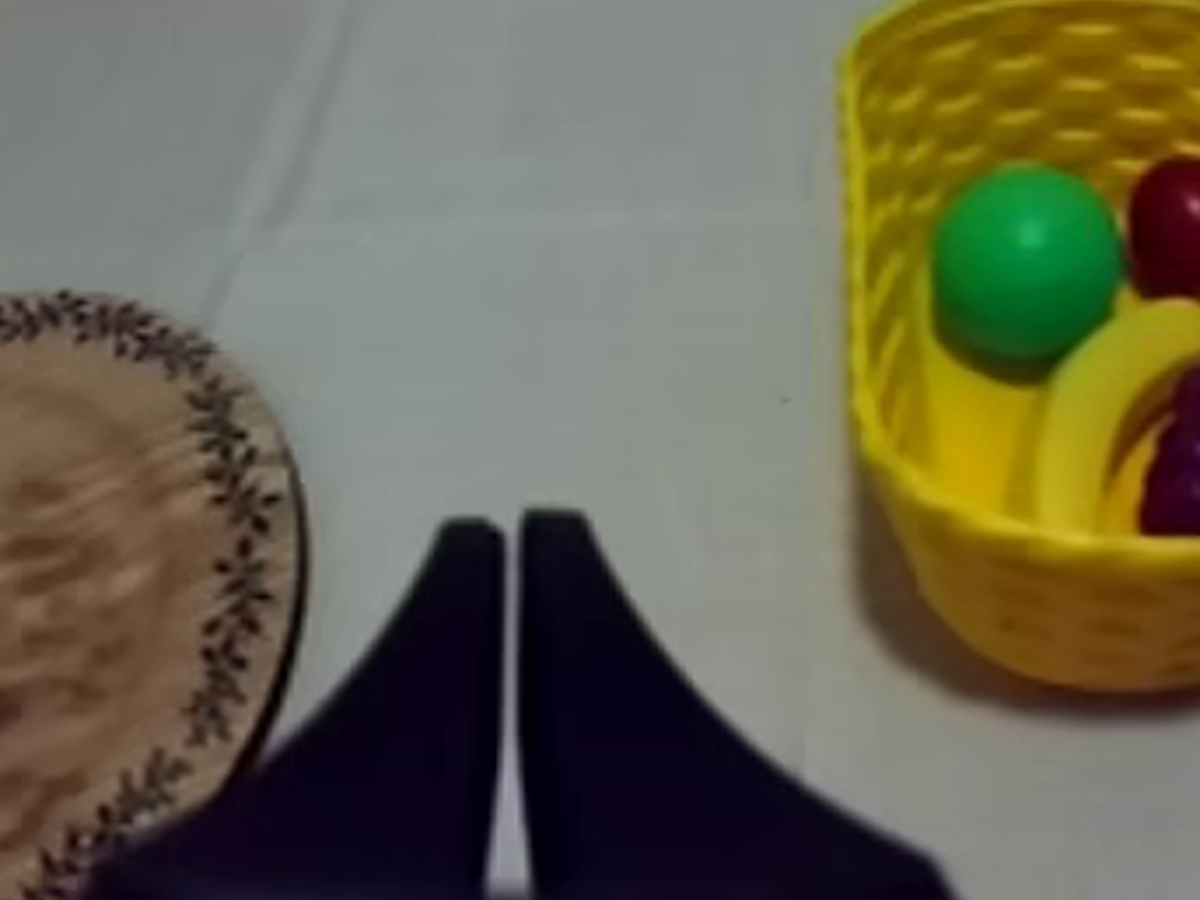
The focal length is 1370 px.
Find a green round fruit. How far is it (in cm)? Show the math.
Position in the image: (1026, 260)
Edges: (953, 197), (1089, 334)
Apparent size = √((1089 - 953)² + (334 - 197)²) = 193 px
True size ≈ 6.1 cm
Distance from the camera = focal length · true size / apparent size = 1370 · 6.1 / 193 = 43.3 cm
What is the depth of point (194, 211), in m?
0.571
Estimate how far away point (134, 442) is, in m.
0.480
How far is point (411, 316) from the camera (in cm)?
50.7
